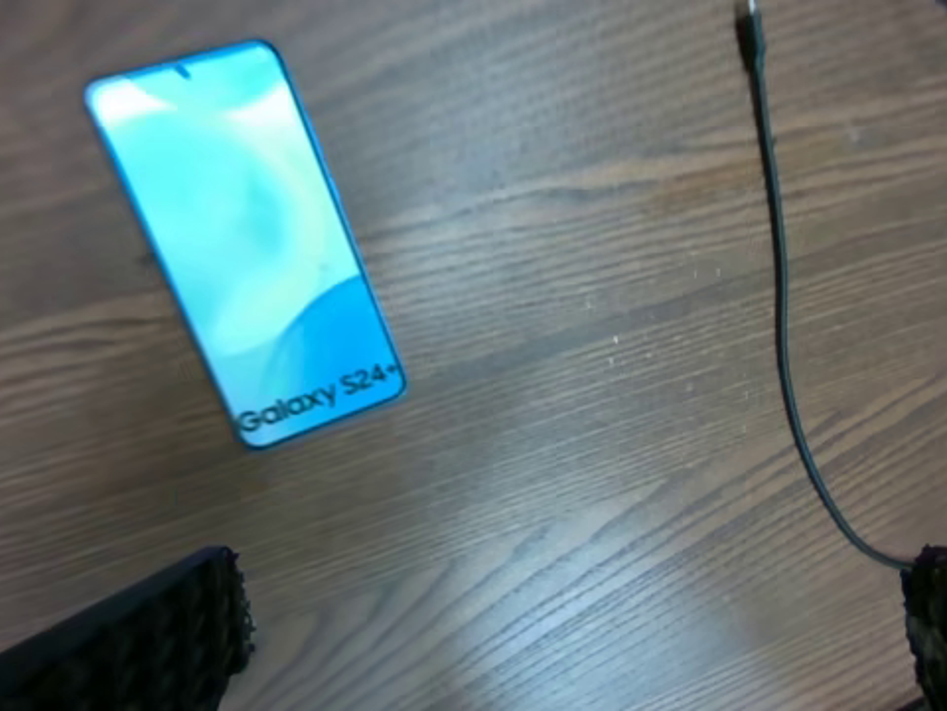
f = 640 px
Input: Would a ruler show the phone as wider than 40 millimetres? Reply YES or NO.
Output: YES
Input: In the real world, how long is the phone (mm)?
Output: 156 millimetres
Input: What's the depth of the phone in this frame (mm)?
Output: 252 millimetres
